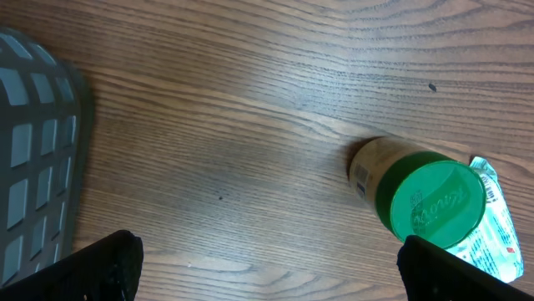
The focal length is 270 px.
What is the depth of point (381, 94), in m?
0.243
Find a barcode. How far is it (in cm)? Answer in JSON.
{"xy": [360, 171], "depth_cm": 22.7}
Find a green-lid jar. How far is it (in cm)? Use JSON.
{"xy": [421, 188], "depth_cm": 17.5}
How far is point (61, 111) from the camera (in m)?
0.173
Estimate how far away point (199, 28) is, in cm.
22.4
